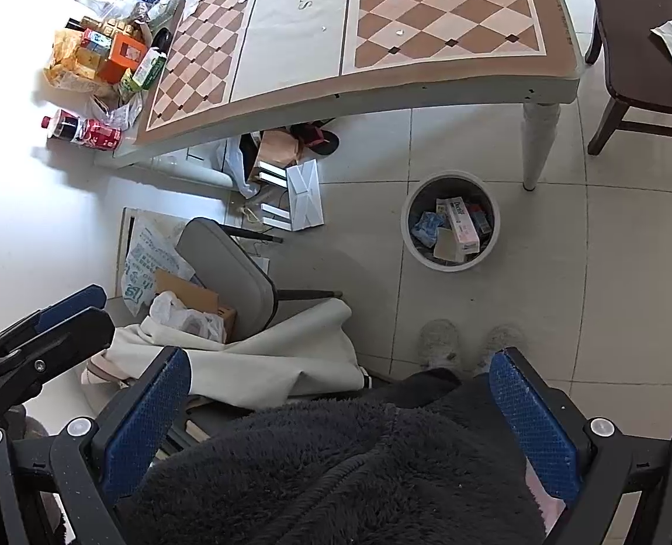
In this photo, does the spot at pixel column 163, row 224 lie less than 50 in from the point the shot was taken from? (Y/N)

Y

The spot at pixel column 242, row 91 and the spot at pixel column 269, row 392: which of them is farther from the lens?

Probably the spot at pixel column 269, row 392.

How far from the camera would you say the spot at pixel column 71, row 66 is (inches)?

It's 24.4 in away.

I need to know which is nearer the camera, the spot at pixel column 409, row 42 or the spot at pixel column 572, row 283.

I'd say the spot at pixel column 409, row 42.

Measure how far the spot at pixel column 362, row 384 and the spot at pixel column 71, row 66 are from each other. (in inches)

Best guess: 47.3 in.

